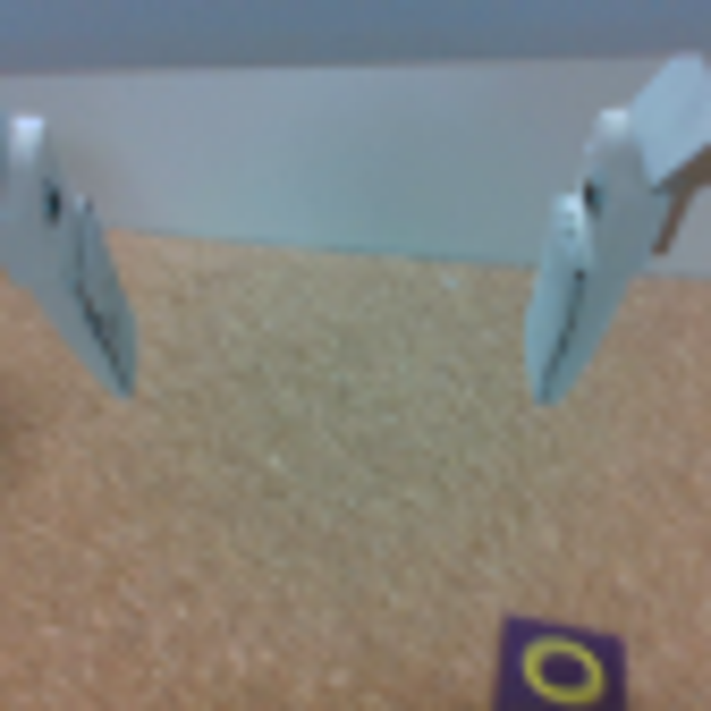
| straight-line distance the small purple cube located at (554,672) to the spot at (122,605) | 14.5 cm. |
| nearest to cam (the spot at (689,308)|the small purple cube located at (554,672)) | The small purple cube located at (554,672). |
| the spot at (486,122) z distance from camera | 43.7 cm. |
